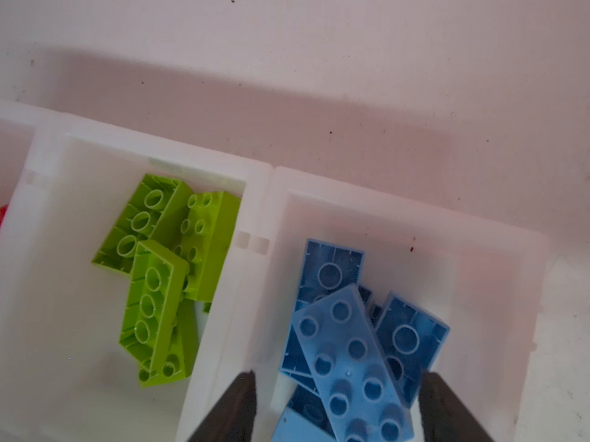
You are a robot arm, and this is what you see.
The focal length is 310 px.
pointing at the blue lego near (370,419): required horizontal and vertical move Approximately 17 mm to the right and 43 mm down.
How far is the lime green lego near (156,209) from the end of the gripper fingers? Roughly 166 mm.
